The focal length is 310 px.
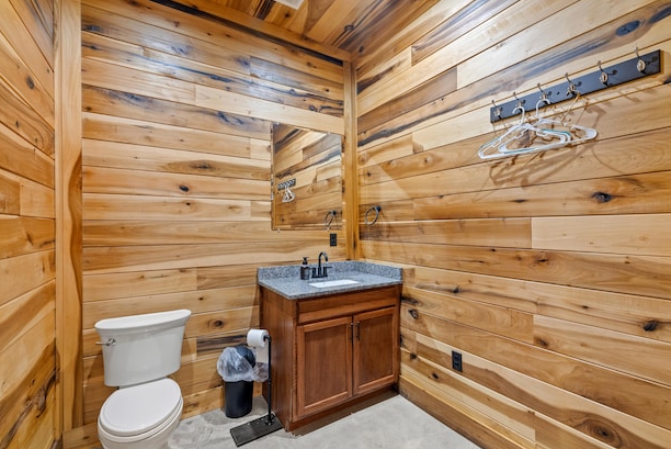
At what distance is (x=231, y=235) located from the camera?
2.31m

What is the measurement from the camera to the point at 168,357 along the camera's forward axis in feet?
6.17

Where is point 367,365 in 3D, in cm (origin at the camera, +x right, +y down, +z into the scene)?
(23, 99, 219)

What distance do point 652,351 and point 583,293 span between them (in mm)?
292

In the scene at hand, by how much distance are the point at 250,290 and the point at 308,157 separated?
3.86 ft

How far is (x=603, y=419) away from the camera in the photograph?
1.33m

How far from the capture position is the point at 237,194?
2331mm

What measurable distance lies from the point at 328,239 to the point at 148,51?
1830 mm

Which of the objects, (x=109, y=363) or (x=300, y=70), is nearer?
(x=109, y=363)

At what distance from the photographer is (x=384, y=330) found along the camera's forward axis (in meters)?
2.29

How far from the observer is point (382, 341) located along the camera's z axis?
2274 millimetres

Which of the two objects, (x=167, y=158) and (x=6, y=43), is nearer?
(x=6, y=43)

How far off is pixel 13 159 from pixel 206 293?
125 cm

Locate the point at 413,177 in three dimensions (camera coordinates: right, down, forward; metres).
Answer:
(0.57, -0.34, 2.28)

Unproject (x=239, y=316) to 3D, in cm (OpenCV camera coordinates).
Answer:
(-71, 68, 232)

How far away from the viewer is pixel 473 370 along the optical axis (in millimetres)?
1867

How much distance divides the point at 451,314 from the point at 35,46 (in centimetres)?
266

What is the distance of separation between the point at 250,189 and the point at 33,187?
1.18 metres

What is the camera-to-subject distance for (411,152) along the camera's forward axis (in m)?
2.30

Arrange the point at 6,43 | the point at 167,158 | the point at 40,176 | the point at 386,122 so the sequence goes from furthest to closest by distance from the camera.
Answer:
the point at 386,122
the point at 167,158
the point at 40,176
the point at 6,43

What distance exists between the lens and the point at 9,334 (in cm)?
123

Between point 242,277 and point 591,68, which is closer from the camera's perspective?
point 591,68

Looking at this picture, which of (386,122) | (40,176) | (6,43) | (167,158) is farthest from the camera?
(386,122)
